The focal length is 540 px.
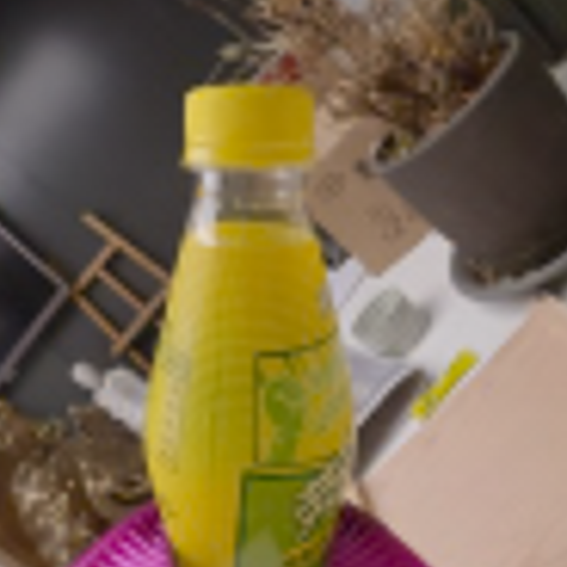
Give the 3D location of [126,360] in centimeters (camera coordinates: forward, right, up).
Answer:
(263.9, -79.4, -38.9)

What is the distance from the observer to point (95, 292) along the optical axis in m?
2.553

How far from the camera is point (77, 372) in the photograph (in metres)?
2.361

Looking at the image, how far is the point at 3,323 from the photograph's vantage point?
244.2 centimetres

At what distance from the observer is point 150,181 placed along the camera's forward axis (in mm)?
2491

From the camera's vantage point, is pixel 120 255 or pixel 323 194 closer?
pixel 323 194

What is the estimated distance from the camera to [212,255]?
10.7cm

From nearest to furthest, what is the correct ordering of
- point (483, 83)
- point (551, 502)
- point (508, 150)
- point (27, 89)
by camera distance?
point (551, 502), point (508, 150), point (483, 83), point (27, 89)

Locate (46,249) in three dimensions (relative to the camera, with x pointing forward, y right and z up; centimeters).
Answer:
(247.4, -116.3, 17.2)

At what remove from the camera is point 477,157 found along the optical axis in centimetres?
46.7

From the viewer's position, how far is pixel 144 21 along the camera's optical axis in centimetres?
235.3

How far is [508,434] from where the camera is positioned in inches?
16.83

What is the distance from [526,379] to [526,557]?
18.2cm

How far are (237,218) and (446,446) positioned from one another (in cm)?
44.4

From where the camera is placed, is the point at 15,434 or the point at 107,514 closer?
the point at 107,514

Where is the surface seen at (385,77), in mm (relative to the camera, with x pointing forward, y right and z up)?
(512, 104, 209)

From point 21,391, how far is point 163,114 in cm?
161.3

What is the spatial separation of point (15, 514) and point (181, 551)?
0.804m

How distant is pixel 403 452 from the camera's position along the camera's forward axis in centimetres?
52.7

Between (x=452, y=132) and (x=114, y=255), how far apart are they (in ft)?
7.465

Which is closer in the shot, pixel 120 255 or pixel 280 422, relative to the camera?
pixel 280 422

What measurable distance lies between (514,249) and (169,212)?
2170 mm

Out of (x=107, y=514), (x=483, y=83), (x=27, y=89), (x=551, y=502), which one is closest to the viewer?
(x=551, y=502)
